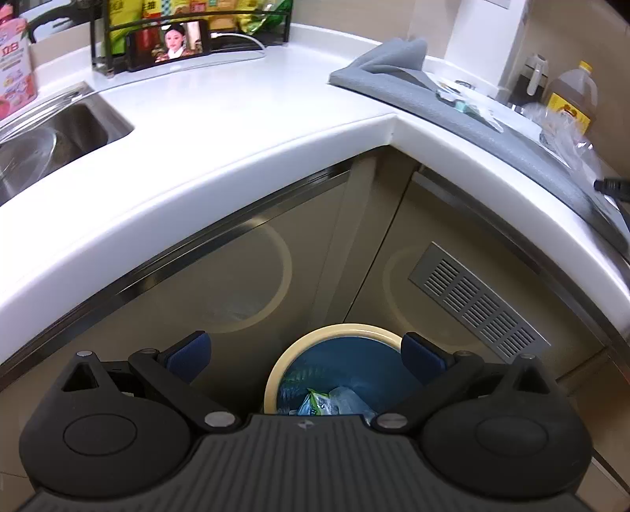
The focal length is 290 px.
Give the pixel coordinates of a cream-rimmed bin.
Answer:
[275, 373]

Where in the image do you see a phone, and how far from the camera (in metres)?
(169, 41), 0.359 metres

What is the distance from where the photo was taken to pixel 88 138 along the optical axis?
11.29 inches

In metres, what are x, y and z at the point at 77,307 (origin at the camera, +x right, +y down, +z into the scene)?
(-0.147, 0.027, 0.146)

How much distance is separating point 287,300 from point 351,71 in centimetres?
32.7

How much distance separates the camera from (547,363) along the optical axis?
0.280 metres

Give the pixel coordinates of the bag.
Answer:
(563,130)

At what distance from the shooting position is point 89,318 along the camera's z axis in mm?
159

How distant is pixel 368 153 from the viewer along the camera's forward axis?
1.031ft

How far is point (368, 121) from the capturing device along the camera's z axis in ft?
0.853

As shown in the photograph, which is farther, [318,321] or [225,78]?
[318,321]

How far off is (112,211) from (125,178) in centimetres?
3.3

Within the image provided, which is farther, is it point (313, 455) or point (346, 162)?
point (346, 162)

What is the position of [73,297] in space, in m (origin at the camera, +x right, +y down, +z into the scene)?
(-0.135, 0.019, 0.130)

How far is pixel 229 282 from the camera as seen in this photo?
27.3cm

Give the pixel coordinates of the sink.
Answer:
(47, 138)

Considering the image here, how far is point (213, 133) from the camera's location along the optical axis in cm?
20.5

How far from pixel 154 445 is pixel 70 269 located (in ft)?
0.413

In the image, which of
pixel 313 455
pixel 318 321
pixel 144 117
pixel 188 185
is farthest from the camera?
pixel 318 321

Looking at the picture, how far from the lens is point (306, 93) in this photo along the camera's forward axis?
0.292m

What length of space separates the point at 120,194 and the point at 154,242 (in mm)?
37
